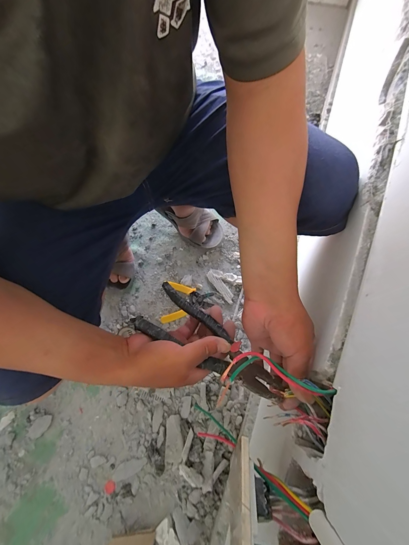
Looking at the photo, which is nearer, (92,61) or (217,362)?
(92,61)

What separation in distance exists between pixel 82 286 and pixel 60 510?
51.2cm

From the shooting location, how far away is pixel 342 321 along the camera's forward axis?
0.260 m

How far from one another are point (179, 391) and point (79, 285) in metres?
0.360

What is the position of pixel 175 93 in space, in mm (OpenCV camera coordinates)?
(-30, -184, 249)

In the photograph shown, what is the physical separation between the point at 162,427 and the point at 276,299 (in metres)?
0.452

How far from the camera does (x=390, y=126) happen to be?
0.997ft

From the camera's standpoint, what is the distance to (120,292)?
651 mm

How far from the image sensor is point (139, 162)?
28.6cm

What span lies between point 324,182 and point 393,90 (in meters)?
0.206

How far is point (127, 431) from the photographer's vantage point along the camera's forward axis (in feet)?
1.781

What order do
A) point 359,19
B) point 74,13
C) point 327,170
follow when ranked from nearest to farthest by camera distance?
point 74,13, point 327,170, point 359,19

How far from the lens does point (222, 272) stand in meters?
0.665

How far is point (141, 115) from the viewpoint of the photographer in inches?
9.08

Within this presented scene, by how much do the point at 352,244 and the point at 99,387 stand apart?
1.973 ft

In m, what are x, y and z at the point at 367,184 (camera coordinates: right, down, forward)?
(0.200, -0.108, 0.297)

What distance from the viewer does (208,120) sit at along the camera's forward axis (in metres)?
0.352

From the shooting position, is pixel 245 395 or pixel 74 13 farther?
pixel 245 395

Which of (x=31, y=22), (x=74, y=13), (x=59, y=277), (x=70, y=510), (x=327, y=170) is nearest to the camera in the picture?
(x=31, y=22)

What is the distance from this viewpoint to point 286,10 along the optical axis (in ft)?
0.616

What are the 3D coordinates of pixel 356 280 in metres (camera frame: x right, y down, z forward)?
(0.166, 0.008, 0.264)

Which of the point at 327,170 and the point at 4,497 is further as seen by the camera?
the point at 4,497

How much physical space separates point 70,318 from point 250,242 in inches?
8.94
